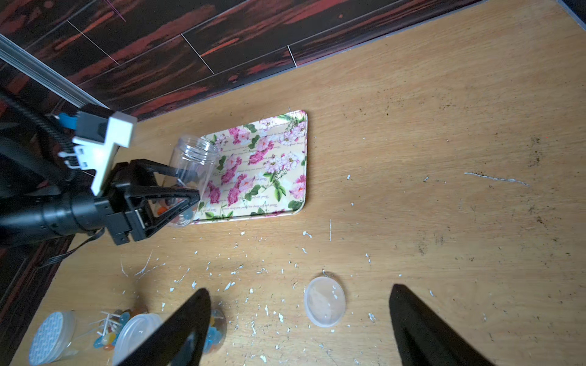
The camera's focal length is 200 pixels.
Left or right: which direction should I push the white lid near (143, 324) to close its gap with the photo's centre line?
Right.
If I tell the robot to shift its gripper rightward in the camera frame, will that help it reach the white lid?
No.
